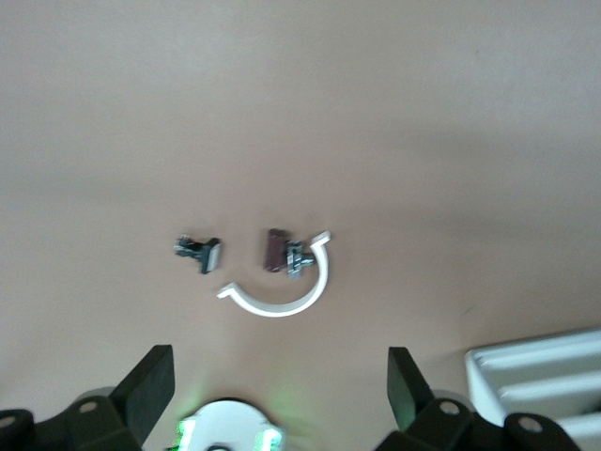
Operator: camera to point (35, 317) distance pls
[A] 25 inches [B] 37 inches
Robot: [A] 25 inches
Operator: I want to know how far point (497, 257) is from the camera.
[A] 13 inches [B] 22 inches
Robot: [B] 22 inches
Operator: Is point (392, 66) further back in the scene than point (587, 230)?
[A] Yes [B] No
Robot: [B] No
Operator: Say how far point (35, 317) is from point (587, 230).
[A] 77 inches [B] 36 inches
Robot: [B] 36 inches
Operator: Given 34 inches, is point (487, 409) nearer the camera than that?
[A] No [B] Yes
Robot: [B] Yes
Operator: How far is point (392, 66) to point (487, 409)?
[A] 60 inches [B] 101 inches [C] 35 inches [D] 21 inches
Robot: [D] 21 inches
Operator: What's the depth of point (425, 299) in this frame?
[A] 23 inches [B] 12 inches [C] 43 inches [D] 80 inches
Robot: [A] 23 inches
